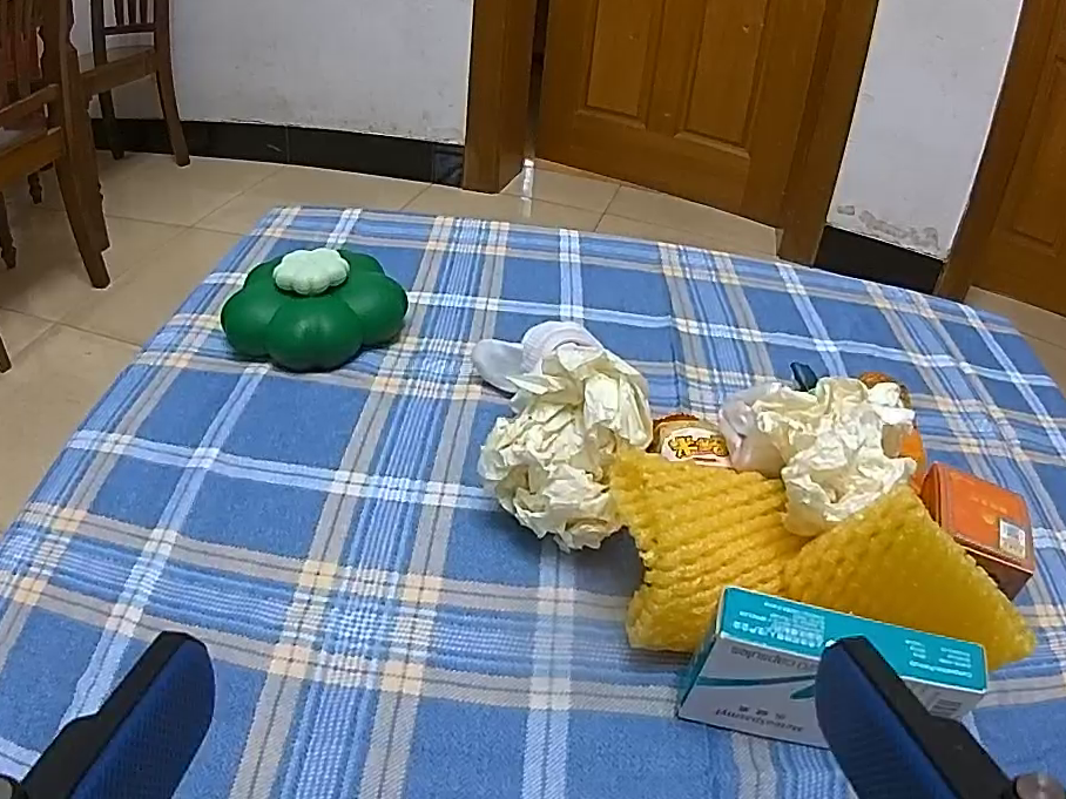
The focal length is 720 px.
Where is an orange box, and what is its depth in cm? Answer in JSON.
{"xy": [975, 510], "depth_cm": 22.6}
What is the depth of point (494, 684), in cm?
22.5
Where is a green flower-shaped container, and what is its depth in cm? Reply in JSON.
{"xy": [296, 331], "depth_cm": 33.1}
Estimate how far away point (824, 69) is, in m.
1.496
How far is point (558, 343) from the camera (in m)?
0.303
